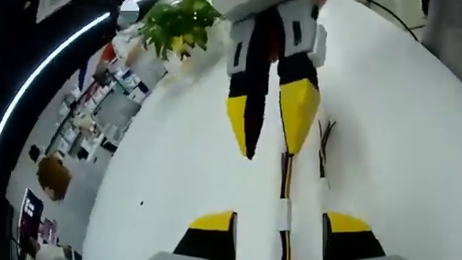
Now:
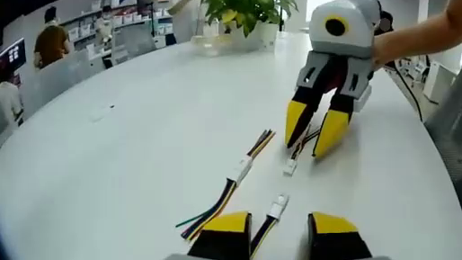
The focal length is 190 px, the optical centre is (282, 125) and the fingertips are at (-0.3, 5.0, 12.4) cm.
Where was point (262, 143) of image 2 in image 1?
[287, 174]
